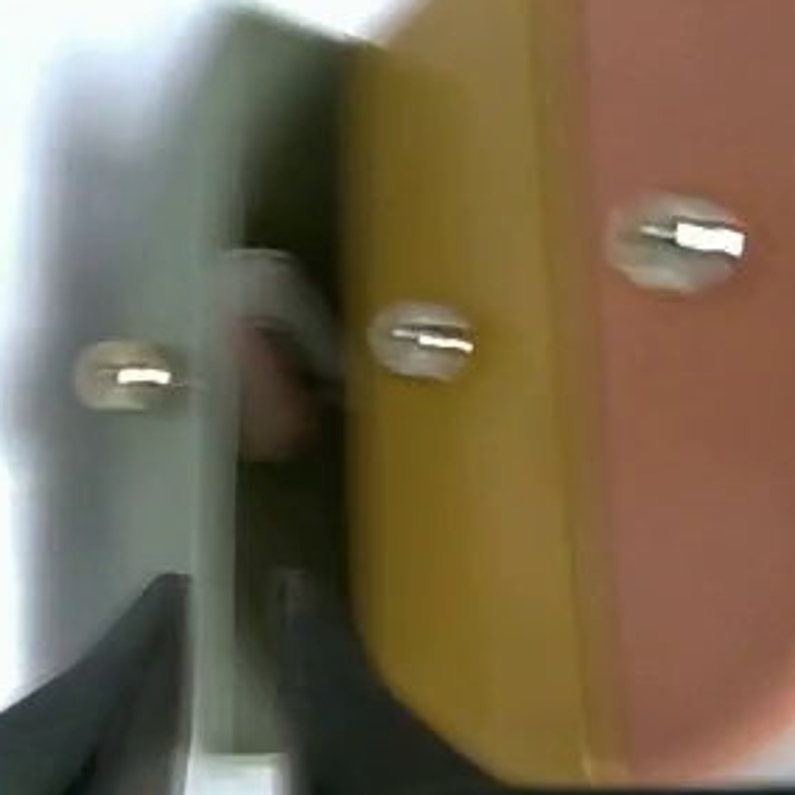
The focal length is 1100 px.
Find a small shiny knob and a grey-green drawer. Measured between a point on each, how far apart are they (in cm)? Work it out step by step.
Small shiny knob: at (124, 376), depth ≈ 31.2 cm
Grey-green drawer: at (225, 158), depth ≈ 31.6 cm
Offset across the image ≈ 6.9 cm
Depth offset = 31.6 - 31.2 = 0.4 cm
Total distance = sqrt(offset across the image^2 + depth offset^2) = sqrt(6.9^2 + 0.4^2) = 6.9 cm
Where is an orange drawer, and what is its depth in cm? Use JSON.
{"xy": [754, 326], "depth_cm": 20.0}
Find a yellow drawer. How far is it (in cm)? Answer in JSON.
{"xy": [460, 494], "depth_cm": 26.3}
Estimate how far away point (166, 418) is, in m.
0.309
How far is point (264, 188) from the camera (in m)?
0.336
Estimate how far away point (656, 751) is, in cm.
21.1
